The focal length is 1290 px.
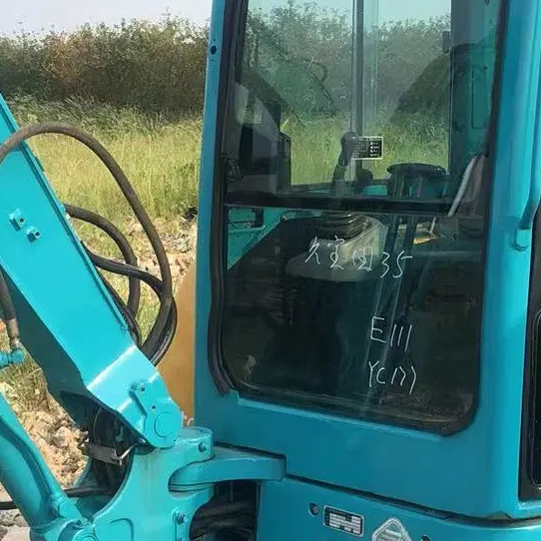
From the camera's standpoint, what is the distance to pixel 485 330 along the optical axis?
2.72 metres

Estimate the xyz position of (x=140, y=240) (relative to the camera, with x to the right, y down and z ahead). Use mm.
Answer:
(-1016, -234, 10184)

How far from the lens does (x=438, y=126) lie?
2.91 meters

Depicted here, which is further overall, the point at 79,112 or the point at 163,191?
the point at 79,112

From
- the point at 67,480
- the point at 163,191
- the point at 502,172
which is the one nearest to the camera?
the point at 502,172

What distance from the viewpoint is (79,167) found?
42.9 ft

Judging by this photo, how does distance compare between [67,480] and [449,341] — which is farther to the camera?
[67,480]

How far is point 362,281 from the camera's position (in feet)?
9.96

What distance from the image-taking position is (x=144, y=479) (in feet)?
9.67

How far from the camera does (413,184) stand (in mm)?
2944

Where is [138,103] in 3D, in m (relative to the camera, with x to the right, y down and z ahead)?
(-2.46, -3.11, 24.47)

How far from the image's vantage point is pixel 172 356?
11.6ft

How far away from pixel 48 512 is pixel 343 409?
718 mm

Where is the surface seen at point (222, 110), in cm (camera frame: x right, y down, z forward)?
(-12, -41, 331)

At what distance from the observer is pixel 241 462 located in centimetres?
306

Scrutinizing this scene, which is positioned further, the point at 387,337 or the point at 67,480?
the point at 67,480

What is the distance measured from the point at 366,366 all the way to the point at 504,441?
432 millimetres

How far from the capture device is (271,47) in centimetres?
327

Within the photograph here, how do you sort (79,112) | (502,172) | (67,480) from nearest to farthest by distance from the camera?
1. (502,172)
2. (67,480)
3. (79,112)

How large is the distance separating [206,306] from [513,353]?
0.91m

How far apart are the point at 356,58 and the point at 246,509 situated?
1.13 m

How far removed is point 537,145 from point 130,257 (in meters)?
1.07

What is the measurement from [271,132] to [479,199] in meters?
0.70
